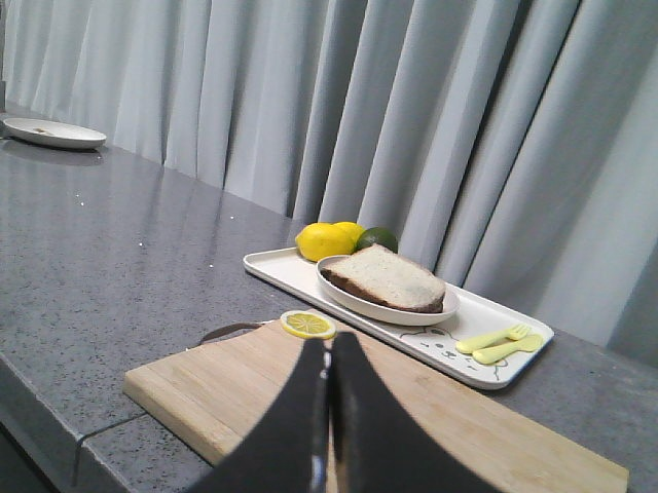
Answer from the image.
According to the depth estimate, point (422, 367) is 493 mm from the camera.
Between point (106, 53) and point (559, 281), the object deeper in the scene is point (106, 53).
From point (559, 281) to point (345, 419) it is 803 mm.
